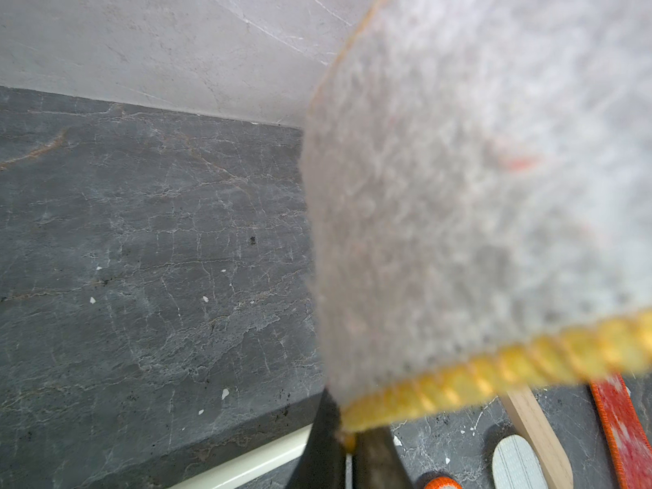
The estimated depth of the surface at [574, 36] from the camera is 0.037 m.
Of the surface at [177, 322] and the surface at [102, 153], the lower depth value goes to the surface at [177, 322].
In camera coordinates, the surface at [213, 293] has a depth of 0.238 m.
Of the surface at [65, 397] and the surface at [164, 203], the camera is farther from the surface at [164, 203].
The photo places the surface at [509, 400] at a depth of 0.241 m.
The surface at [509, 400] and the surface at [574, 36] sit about 0.292 m from each other.
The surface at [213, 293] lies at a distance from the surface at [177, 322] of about 0.031 m.
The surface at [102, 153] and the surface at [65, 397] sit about 0.204 m from each other.
